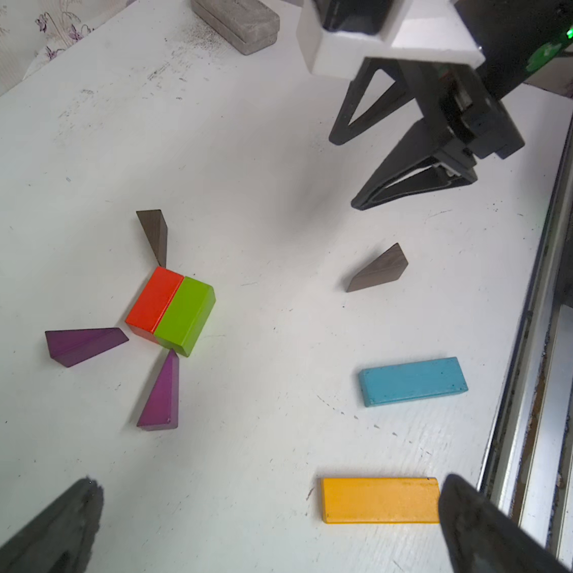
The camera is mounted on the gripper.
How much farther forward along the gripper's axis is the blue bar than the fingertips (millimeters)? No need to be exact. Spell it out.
One hundred seventy-eight millimetres.
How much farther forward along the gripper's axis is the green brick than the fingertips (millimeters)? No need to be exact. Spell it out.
Two hundred millimetres.
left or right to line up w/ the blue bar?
Right.
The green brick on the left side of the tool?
Yes.
